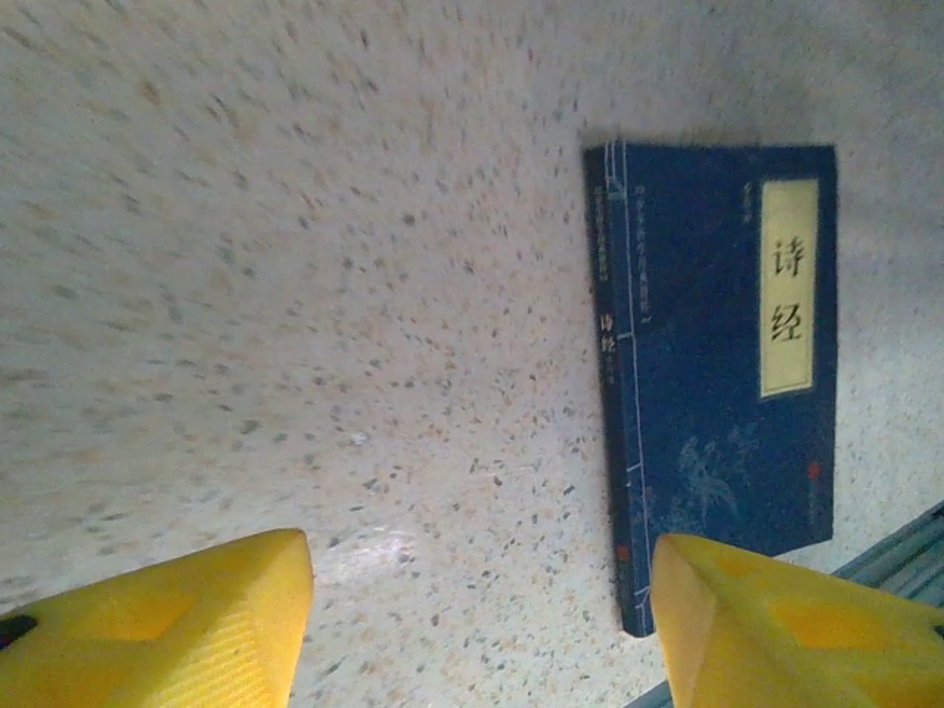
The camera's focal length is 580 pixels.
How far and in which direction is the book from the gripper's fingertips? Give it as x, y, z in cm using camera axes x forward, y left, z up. (13.2, -9.4, 7.9)
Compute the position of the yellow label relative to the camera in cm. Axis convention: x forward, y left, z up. (24.1, -13.4, 6.5)
